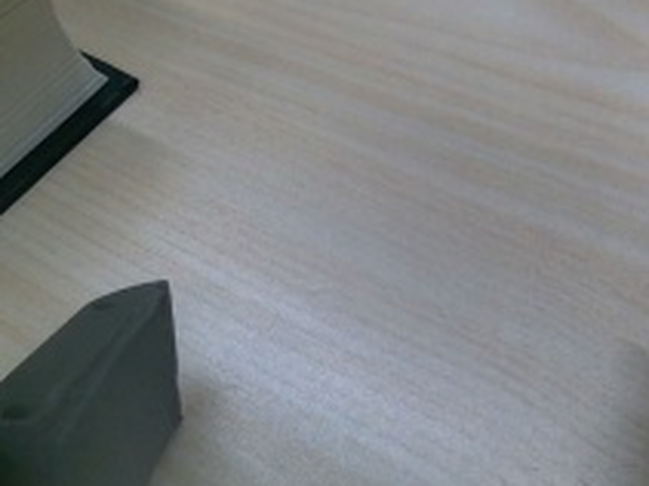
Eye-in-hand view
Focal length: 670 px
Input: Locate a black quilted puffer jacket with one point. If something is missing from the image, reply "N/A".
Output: N/A
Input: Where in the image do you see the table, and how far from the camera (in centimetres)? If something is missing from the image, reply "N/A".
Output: column 426, row 407, 10.1 cm
